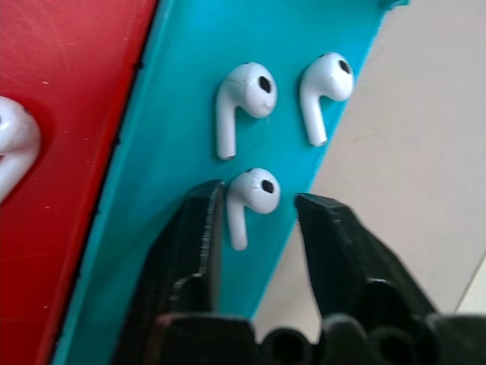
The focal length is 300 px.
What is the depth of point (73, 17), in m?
0.076
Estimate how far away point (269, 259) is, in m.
0.119
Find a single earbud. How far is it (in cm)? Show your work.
Pixel: (255, 197)
Edge pixels: (228, 227), (270, 173)
Size in the image = √((270 - 228)² + (227 - 173)²) = 68 px
Actual size ≈ 2.4 cm
Distance = focal length × actual size / size in the image = 300 × 2.4 / 68 = 10.6 cm
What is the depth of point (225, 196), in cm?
10.6
